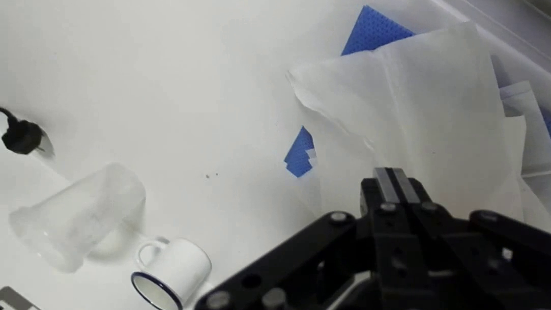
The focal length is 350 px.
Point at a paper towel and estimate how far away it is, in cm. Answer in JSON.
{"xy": [437, 93], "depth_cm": 25.6}
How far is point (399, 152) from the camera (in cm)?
29.5
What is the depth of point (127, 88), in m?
0.411
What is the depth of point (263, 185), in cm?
40.6
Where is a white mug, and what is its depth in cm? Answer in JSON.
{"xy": [175, 271], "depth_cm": 51.3}
